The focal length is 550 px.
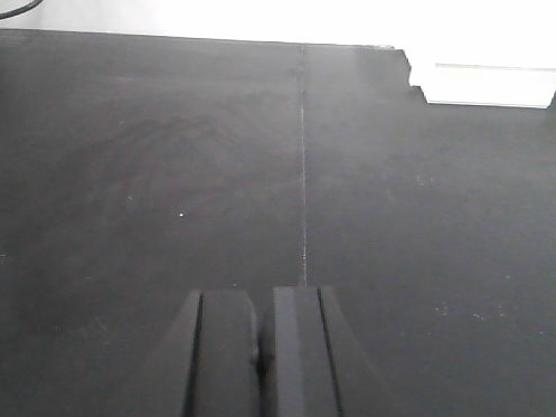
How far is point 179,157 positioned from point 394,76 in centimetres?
31.6

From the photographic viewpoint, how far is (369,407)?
7.9cm

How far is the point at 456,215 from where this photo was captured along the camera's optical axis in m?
0.426

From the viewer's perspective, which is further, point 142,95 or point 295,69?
point 295,69

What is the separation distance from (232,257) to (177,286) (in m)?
0.044

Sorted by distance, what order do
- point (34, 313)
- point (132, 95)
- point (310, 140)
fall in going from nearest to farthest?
point (34, 313), point (310, 140), point (132, 95)

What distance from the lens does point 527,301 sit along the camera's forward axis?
1.155 feet

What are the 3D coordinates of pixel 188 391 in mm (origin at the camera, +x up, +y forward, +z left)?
(-27, 82, 13)

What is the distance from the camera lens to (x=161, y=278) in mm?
349

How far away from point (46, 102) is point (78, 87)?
4.7 centimetres

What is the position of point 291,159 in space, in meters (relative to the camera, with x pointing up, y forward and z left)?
(0.043, 0.486, -0.012)

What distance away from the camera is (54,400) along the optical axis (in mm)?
272

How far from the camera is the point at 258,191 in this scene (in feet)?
1.437

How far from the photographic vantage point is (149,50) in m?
0.706

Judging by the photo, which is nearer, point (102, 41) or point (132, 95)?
point (132, 95)

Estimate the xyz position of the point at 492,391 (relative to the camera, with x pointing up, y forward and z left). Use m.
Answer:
(-0.094, 0.294, -0.110)

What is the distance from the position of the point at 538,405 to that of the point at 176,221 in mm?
249

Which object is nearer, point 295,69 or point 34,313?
point 34,313

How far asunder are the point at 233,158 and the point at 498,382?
0.275 m

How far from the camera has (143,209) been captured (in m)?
0.410

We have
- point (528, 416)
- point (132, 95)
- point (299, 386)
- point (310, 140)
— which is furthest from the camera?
point (132, 95)

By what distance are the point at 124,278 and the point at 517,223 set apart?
28.7cm

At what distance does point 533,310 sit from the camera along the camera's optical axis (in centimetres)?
34.6
